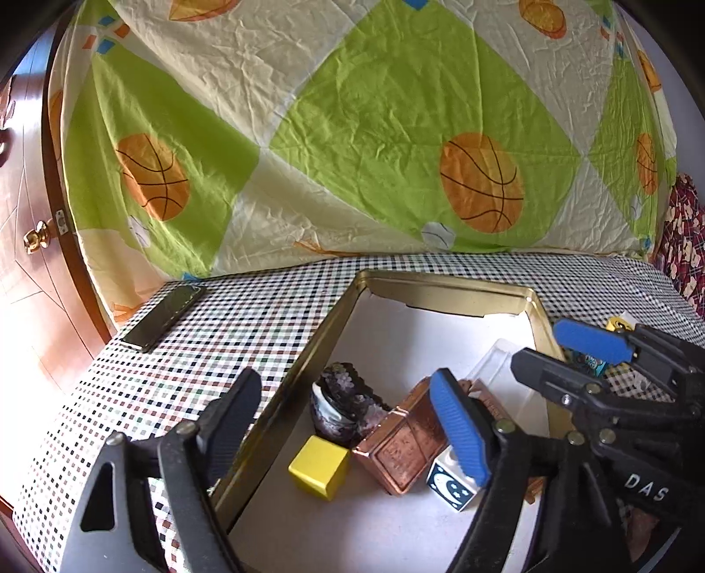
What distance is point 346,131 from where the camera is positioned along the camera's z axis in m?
0.306

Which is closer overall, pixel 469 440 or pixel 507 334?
pixel 469 440

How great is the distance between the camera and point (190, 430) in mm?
68

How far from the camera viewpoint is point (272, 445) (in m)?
0.155

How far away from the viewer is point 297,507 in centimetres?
12.8

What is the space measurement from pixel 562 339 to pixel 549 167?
0.369 m

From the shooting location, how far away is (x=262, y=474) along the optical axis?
0.471 feet

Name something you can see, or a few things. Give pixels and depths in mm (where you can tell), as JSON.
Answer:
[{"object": "phone", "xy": [165, 318], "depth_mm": 331}, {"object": "copper box", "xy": [401, 450], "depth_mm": 132}, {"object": "gold tin", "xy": [445, 291], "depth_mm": 277}, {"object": "white moon block", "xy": [450, 483], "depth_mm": 113}, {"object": "wooden door", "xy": [27, 247]}, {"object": "basketball-print quilt", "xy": [353, 132], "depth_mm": 307}]

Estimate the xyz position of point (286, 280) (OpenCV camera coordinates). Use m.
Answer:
(-0.089, -0.031, 0.405)

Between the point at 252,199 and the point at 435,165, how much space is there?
10.76 inches

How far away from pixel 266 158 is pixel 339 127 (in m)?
0.113

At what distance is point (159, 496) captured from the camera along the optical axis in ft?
0.414

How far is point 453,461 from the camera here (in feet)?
0.373

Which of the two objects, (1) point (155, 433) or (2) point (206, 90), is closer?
(1) point (155, 433)

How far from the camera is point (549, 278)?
1.127 ft

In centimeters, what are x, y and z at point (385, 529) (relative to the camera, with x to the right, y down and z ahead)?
(2.4, 13.2, 11.3)

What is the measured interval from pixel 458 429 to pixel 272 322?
0.868 feet

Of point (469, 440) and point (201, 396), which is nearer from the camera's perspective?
point (469, 440)
